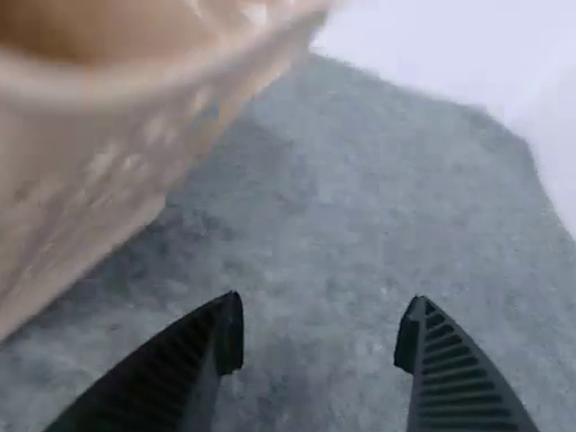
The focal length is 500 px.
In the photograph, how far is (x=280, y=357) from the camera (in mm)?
238

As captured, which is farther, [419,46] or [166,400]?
[419,46]

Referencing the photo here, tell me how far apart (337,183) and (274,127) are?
0.198 feet

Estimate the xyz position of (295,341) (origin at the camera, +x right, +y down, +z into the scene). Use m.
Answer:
(0.004, 0.061, 0.248)

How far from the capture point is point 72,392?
7.30 inches

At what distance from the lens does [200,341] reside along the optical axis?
10.7 cm

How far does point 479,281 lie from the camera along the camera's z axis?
0.36 m

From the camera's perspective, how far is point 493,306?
34.7cm

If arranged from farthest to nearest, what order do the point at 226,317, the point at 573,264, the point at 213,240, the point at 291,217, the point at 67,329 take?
1. the point at 573,264
2. the point at 291,217
3. the point at 213,240
4. the point at 67,329
5. the point at 226,317

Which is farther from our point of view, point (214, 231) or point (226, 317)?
point (214, 231)

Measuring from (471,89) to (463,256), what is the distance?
0.825 feet

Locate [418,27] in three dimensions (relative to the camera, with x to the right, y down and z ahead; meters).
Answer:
(0.122, -0.177, 0.473)

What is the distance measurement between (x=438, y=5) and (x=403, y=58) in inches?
2.31

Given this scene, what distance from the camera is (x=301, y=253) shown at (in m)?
0.29

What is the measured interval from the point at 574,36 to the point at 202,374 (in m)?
0.55

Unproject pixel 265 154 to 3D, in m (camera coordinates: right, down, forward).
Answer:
(-0.015, -0.041, 0.331)

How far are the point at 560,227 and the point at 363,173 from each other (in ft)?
0.76

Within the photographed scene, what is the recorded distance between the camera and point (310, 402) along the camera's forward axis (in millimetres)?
231

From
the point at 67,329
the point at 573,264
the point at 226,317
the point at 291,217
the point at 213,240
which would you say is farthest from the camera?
the point at 573,264

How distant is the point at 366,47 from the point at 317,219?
0.24 m

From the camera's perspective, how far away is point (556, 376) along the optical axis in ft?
1.08

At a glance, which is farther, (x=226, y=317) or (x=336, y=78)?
(x=336, y=78)

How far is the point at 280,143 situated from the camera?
348 mm
